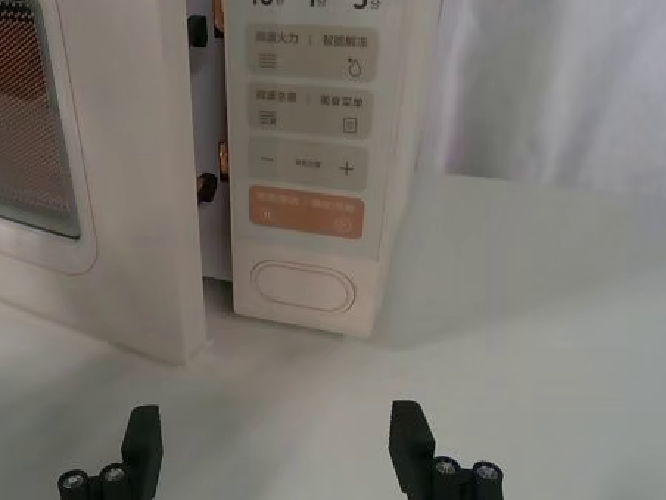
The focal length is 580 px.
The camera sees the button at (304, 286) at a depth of 31 centimeters.
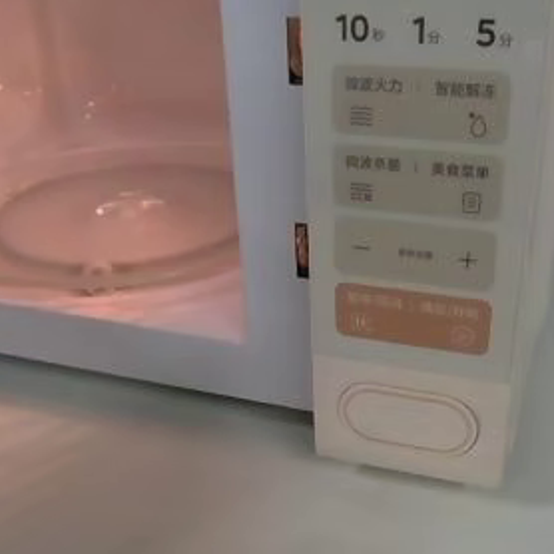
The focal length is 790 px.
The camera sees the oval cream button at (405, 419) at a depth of 32 centimeters.
